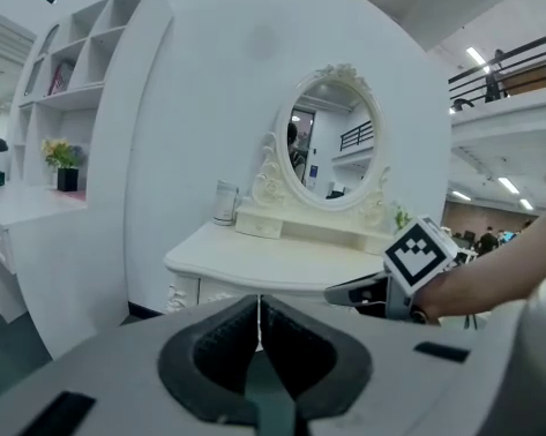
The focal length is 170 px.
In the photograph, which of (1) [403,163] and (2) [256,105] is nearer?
(2) [256,105]

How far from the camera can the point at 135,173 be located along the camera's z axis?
71.2 cm

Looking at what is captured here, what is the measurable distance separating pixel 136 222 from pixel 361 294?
100.3cm

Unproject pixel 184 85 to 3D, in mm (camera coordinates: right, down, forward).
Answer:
(-426, -649, 646)

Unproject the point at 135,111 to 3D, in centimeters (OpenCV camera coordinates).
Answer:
(-68.7, -53.7, 62.4)

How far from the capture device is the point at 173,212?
770 millimetres

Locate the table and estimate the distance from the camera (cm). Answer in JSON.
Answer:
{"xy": [266, 263], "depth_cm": 45.0}

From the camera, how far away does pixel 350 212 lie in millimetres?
786

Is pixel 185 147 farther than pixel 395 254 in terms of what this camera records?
Yes

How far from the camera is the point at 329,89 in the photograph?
70.5cm

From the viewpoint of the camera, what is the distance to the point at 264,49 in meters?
0.636

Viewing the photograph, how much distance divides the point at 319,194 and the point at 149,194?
2.765ft

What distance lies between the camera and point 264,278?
0.374 meters

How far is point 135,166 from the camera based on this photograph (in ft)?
2.311

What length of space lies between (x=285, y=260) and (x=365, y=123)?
0.782 meters

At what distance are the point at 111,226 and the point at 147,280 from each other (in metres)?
0.375

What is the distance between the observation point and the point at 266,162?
0.716 metres

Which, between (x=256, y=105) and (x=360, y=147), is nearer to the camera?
(x=256, y=105)

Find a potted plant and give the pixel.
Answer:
[61,157]
